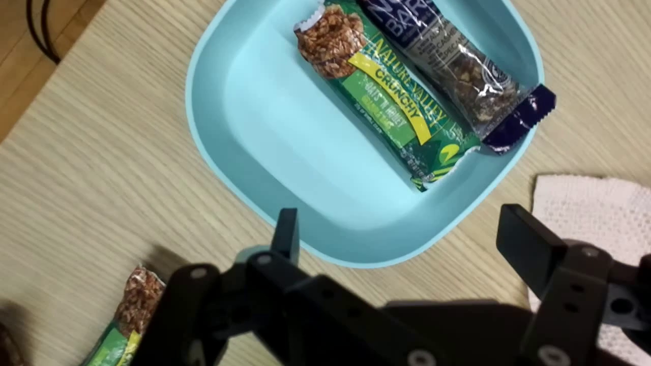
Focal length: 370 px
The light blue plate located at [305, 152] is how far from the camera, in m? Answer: Approx. 0.247 meters.
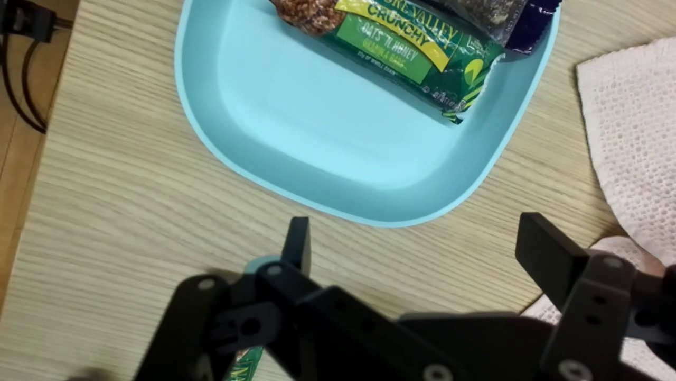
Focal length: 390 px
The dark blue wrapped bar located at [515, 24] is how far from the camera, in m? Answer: Approx. 0.214 meters.
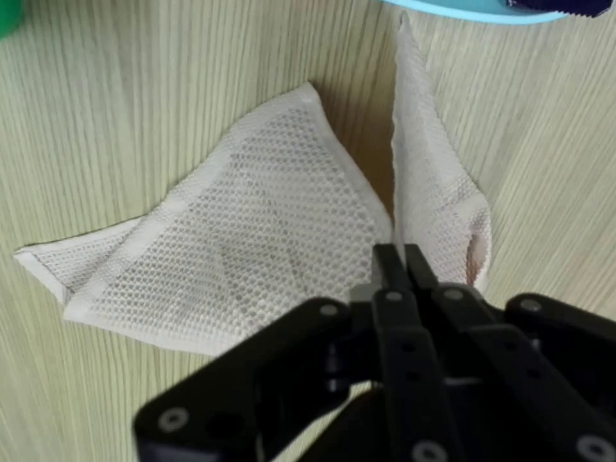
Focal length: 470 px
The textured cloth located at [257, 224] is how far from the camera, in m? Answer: Approx. 0.318 meters.
